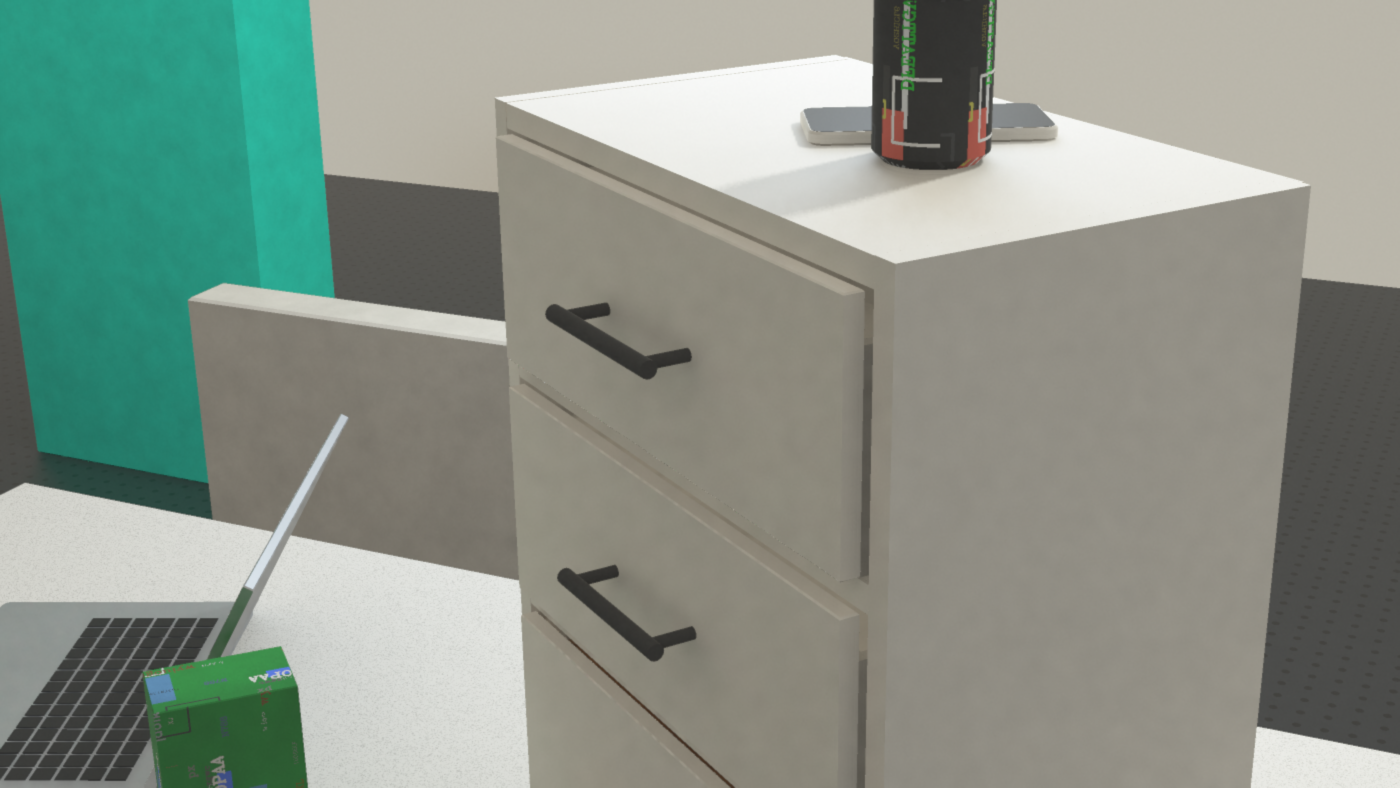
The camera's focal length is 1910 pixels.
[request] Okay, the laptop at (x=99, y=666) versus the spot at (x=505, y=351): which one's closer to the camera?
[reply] The laptop at (x=99, y=666) is closer.
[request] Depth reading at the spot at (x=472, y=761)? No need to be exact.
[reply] Its depth is about 1.5m.
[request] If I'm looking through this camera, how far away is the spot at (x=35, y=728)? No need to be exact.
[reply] The depth is 1.5m.
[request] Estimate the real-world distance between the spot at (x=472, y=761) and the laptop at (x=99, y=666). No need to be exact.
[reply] It comes to 0.4m.
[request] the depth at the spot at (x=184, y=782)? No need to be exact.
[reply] It's roughly 1.3m from the lens.
